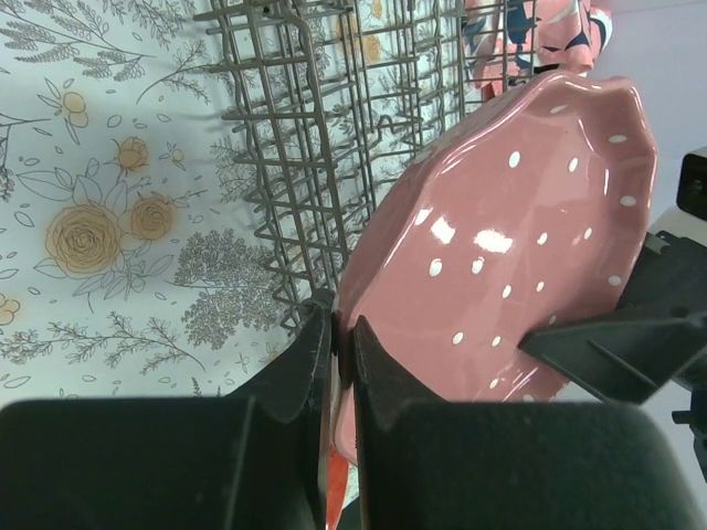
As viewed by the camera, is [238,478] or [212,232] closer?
[238,478]

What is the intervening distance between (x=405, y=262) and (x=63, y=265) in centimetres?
18.8

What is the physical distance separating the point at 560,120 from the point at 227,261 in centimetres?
23.5

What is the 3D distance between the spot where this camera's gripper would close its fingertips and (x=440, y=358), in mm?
71

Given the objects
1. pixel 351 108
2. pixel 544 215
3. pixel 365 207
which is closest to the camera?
pixel 544 215

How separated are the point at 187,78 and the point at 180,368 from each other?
0.631 ft

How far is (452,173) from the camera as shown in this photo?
15.0 centimetres

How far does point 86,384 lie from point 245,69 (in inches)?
8.51

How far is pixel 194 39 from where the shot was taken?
269 mm

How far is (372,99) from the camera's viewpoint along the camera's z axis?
43.5cm

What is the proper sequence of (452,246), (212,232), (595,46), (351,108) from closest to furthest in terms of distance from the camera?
(452,246) < (212,232) < (351,108) < (595,46)

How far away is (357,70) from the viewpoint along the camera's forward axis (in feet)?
1.31

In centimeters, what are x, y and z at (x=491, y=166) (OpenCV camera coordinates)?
(5.4, -3.8, 15.9)

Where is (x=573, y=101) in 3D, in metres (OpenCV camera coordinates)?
(0.086, -0.063, 0.161)

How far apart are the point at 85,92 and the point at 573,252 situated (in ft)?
0.89

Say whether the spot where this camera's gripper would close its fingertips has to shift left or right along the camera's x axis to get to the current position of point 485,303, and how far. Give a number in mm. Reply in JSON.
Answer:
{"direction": "right", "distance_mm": 66}

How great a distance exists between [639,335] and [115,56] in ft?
1.07

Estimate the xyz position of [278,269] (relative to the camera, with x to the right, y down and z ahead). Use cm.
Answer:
(-5.2, 0.1, 34.2)

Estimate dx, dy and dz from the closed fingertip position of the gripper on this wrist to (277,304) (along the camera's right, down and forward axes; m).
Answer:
(-0.056, 0.012, 0.223)

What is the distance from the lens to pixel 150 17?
0.24m

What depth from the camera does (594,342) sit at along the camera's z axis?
23.7cm

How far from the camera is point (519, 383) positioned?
0.833ft

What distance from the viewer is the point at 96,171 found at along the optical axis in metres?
0.24

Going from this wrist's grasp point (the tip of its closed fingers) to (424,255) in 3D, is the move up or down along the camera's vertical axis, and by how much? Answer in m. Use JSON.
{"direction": "up", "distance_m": 0.023}

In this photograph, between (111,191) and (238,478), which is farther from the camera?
(111,191)

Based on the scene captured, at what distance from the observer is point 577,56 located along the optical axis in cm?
60.6

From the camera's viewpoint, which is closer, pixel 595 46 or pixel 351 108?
pixel 351 108
